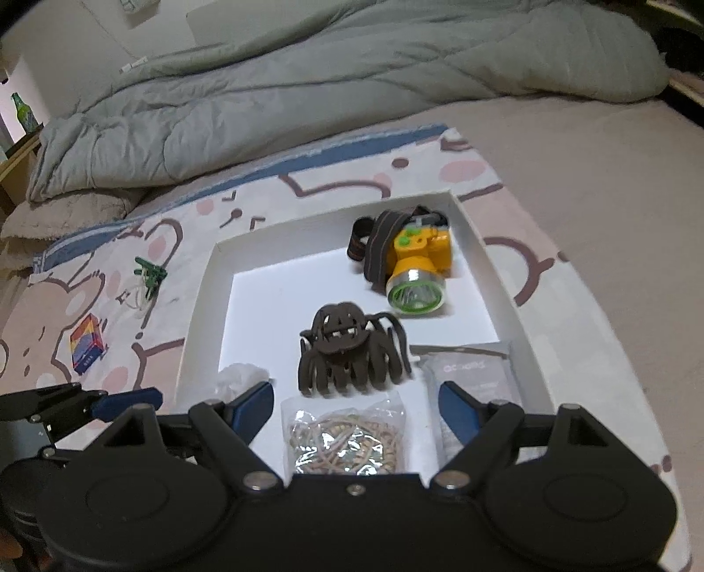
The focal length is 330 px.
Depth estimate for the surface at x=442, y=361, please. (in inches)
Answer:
9.2 in
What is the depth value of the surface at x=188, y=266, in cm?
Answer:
40.0 cm
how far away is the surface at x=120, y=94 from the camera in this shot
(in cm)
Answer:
56.4 cm
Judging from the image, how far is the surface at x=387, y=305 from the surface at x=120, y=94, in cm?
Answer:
91.8 cm
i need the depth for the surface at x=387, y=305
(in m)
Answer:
0.302 m
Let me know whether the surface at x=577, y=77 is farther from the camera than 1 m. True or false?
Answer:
False
